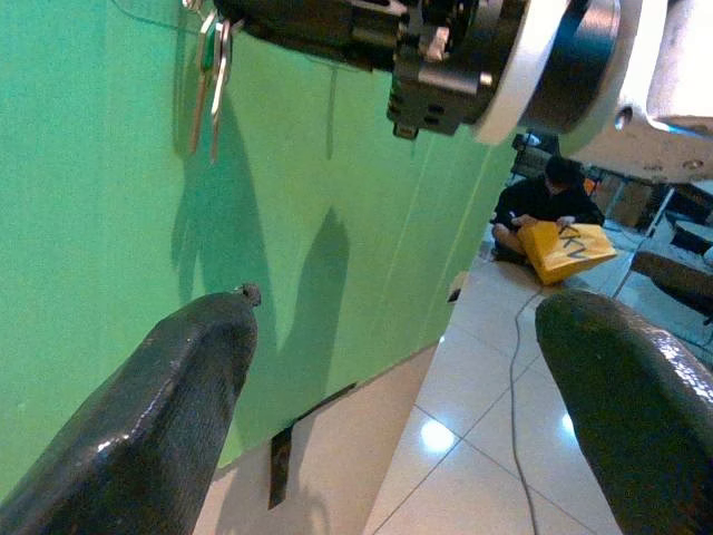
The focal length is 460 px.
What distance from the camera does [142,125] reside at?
178mm

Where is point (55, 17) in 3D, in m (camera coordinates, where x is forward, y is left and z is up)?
(0.142, 0.096, 0.078)

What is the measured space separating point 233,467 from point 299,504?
0.181 metres

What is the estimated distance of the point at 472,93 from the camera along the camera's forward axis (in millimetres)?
136

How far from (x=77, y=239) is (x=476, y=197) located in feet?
1.291

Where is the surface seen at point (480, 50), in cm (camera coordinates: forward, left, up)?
(13.1, -3.5, 6.3)

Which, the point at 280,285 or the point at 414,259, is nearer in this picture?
the point at 280,285

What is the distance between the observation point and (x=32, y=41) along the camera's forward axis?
5.52 inches

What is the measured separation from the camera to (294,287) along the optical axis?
0.312 m

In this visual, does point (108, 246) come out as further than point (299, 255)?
No

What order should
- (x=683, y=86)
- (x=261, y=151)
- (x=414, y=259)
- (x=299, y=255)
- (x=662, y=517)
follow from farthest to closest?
(x=414, y=259) → (x=299, y=255) → (x=261, y=151) → (x=683, y=86) → (x=662, y=517)

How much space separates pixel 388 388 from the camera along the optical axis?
552mm

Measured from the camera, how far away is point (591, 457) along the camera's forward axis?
3.09 inches

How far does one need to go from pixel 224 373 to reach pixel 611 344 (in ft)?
0.221

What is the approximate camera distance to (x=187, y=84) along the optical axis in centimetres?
18.5

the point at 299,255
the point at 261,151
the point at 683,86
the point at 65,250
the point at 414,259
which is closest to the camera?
the point at 683,86

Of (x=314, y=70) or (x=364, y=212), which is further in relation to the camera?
(x=364, y=212)

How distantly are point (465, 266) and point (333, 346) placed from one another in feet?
0.763

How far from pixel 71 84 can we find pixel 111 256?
71mm

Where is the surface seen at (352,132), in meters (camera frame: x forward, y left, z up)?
(0.282, 0.005, 0.084)

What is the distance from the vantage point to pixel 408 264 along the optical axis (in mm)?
435

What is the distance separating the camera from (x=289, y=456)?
423 mm

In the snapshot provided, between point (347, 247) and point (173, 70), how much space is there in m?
0.184
